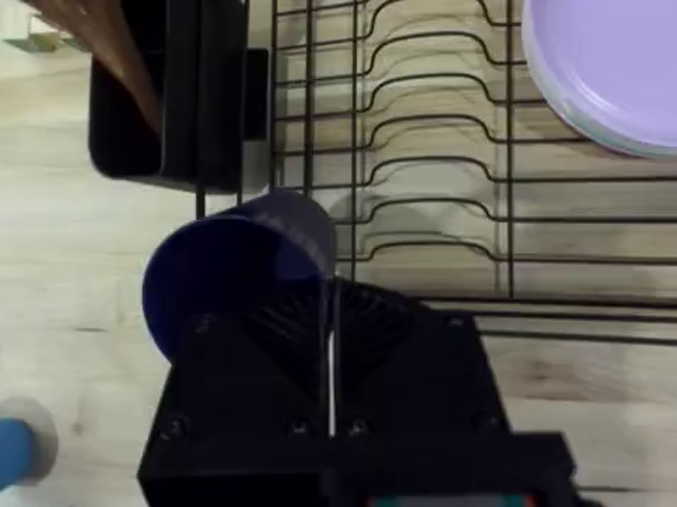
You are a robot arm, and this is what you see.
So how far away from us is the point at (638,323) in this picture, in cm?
about 35.4 cm
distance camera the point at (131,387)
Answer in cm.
about 43.1 cm
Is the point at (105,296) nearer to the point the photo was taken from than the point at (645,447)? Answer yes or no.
no
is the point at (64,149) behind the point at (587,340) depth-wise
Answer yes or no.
yes
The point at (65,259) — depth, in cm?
about 44.8 cm
